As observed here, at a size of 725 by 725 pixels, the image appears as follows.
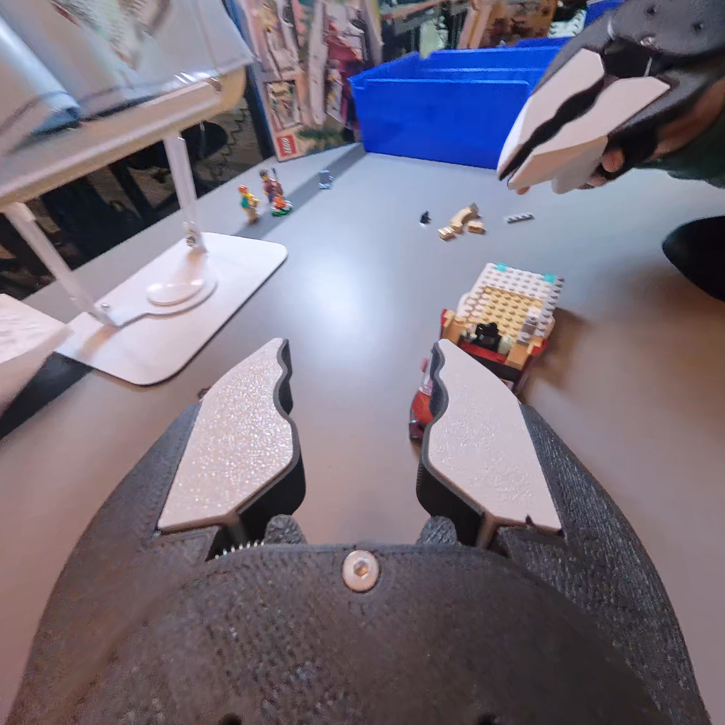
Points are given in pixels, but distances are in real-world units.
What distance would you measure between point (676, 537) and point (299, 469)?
214 mm

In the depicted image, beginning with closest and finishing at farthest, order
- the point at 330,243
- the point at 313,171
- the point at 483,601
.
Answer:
the point at 483,601 < the point at 330,243 < the point at 313,171

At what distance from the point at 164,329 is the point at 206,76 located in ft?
0.72

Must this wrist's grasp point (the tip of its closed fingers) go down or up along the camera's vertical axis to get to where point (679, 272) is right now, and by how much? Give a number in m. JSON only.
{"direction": "up", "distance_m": 0.075}

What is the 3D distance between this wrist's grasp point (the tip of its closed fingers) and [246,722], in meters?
0.12

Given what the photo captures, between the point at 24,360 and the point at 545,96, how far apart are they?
1.431 feet

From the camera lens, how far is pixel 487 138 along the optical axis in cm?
43.3

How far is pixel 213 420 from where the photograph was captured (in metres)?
0.08

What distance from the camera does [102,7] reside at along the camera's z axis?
0.635ft

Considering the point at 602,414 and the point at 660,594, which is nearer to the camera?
the point at 660,594

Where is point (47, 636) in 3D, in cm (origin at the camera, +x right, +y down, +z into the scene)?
(-4.7, 4.1, 4.6)

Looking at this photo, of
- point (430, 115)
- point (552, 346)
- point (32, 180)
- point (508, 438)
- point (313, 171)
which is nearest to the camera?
point (508, 438)

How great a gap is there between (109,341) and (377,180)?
1.389 feet

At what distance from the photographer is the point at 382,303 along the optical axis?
302 mm

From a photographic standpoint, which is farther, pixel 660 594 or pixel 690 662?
pixel 690 662

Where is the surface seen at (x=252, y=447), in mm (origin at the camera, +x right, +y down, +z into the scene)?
(-28, 21, 76)

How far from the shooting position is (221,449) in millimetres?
75

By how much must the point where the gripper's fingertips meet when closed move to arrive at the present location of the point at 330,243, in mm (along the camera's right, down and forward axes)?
(-39, -140, 237)

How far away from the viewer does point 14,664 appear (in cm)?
15.8

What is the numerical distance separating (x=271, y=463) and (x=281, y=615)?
0.104ft

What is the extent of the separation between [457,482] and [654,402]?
229mm

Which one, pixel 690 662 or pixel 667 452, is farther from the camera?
pixel 667 452

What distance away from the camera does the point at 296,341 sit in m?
0.28

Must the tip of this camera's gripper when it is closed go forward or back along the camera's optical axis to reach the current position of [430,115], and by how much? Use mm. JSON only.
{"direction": "forward", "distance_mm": 311}

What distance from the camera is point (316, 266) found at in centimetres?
35.3

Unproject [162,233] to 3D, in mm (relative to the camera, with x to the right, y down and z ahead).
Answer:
(-292, -188, 443)

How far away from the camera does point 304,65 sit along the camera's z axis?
49.4cm
